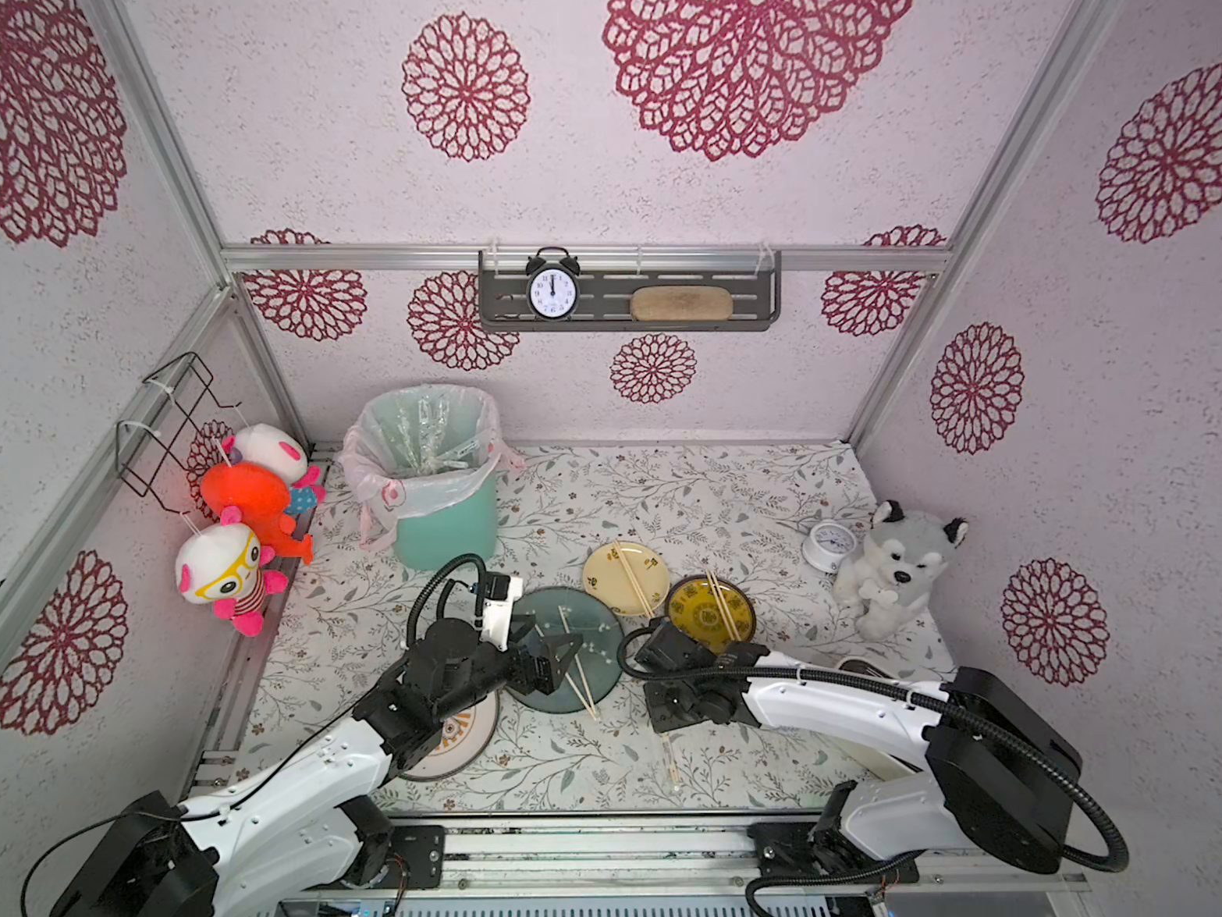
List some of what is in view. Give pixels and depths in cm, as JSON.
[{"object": "white plush with yellow glasses", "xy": [222, 563], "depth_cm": 81.7}, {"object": "grey husky plush toy", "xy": [900, 559], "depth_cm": 84.9}, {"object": "black alarm clock", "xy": [553, 274], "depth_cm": 91.1}, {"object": "red plush toy", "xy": [244, 492], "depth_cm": 90.1}, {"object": "small white alarm clock", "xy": [827, 545], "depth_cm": 102.9}, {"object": "wooden brush on shelf", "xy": [648, 304], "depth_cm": 92.5}]
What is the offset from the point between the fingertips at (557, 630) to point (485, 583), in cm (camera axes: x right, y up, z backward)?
-8.6, 7.7, 9.2
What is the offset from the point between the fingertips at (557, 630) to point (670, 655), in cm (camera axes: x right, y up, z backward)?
13.2, -0.6, 10.6
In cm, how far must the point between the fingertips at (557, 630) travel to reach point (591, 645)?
17.5
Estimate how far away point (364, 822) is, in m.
0.65
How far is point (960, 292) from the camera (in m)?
0.96
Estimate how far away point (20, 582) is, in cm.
59.2
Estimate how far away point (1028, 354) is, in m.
0.84
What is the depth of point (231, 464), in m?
0.90
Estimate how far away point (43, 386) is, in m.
0.64
